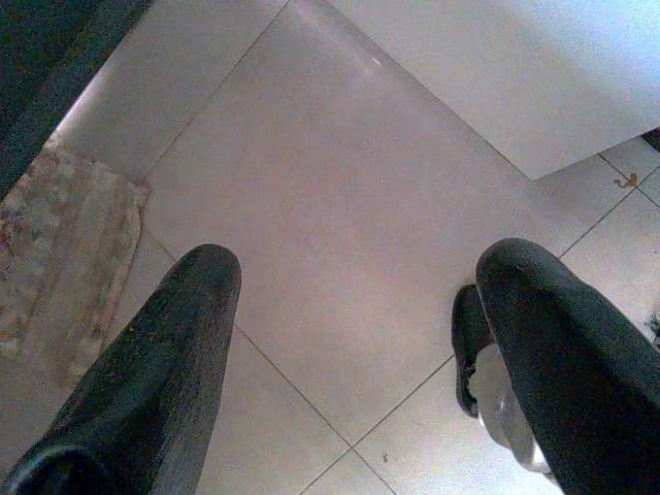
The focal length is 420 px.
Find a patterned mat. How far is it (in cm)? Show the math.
Position in the image: (62, 258)
Edges: (24, 361), (89, 160)
Apparent span = sqrt((89 - 24)**2 + (361 - 160)**2) = 211 px
True span ~ 35.7 cm
Distance from the camera = focal length * true span / apparent span = 420 * 35.7 / 211 = 71.1 cm
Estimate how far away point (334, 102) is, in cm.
65.6
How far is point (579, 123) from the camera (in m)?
0.392
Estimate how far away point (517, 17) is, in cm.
32.9
